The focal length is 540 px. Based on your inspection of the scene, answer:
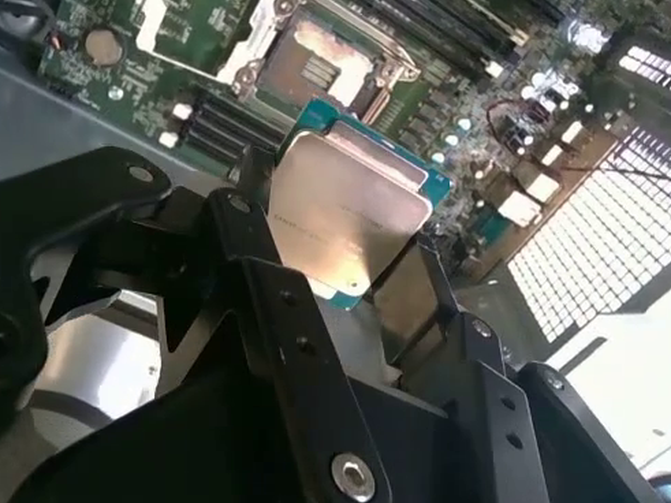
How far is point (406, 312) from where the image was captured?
0.453ft

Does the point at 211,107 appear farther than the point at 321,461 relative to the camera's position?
Yes

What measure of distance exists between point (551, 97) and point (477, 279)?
123 mm

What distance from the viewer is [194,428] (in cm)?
6.9

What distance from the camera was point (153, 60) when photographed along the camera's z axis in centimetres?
30.9

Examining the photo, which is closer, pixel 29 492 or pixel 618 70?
pixel 29 492

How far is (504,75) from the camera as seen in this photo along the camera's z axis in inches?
12.57

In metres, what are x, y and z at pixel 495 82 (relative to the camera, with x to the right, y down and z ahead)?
(0.096, -0.101, 0.323)

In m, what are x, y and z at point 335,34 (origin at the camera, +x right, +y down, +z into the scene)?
(0.000, -0.124, 0.304)

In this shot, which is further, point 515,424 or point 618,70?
point 618,70

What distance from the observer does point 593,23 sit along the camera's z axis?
31.0 centimetres

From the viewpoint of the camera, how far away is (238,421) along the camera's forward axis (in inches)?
2.88

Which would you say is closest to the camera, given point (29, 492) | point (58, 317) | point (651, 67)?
point (29, 492)

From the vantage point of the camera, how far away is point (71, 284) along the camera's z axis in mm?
93

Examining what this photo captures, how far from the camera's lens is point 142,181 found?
0.101 metres

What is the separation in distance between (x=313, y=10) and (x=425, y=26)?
6.4cm

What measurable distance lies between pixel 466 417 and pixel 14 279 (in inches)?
2.74

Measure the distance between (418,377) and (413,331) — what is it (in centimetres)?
1.7

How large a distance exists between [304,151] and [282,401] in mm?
77

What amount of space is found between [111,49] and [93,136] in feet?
0.165

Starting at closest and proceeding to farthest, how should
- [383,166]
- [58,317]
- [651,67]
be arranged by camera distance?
[58,317]
[383,166]
[651,67]

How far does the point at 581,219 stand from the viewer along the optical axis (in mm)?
312

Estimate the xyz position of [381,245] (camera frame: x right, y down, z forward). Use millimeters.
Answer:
(12, -2, 146)
